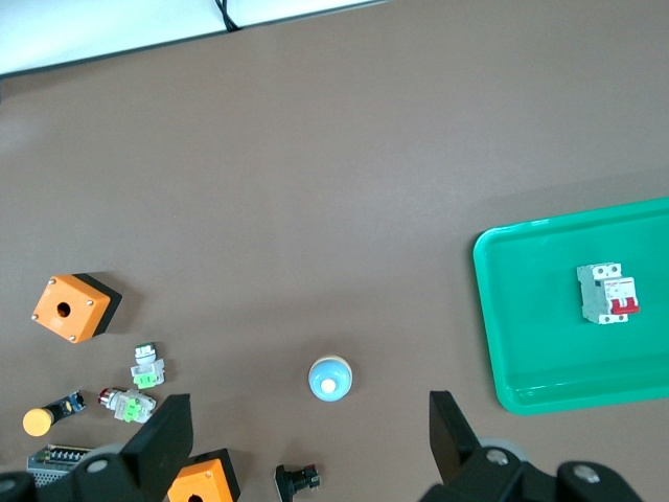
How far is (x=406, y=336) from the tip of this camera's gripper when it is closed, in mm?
452

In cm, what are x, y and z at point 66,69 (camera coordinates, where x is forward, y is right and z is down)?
(63.2, -42.7, -28.9)

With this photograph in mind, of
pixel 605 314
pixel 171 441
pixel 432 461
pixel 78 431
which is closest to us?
pixel 171 441

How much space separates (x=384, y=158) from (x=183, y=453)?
511mm

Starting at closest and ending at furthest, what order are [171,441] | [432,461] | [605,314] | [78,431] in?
1. [171,441]
2. [605,314]
3. [432,461]
4. [78,431]

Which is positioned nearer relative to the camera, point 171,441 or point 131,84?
point 171,441

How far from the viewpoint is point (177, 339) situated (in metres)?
0.630

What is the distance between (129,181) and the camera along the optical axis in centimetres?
62.8

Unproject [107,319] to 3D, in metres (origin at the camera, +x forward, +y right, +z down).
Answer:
(0.627, -0.359, 0.104)

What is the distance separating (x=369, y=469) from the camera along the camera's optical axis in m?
0.609

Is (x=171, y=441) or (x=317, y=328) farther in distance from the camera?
(x=317, y=328)

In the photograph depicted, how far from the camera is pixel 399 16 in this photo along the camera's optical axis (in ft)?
1.914

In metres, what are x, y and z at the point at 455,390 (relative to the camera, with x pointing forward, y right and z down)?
(0.593, 0.174, 0.203)

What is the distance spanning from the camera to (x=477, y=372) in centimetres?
59.0

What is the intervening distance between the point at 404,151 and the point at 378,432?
42.0cm

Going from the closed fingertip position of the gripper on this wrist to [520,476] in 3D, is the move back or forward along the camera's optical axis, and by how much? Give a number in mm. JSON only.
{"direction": "back", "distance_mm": 66}

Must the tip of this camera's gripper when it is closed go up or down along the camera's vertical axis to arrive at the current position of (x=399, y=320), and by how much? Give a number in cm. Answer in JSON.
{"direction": "down", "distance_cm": 4.0}

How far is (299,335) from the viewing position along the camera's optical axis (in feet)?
2.006

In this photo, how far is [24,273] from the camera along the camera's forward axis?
65.0cm

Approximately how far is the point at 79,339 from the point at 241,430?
0.903 ft

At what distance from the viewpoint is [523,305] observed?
1.899ft

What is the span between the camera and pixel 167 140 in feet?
2.036

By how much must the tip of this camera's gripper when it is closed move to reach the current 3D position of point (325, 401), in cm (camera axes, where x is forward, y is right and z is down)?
(44.8, -0.6, 16.5)

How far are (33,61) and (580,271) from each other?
0.884 metres

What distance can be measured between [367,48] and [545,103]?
266mm

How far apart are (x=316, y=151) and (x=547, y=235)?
35.5 cm

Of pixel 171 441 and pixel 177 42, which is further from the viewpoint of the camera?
pixel 177 42
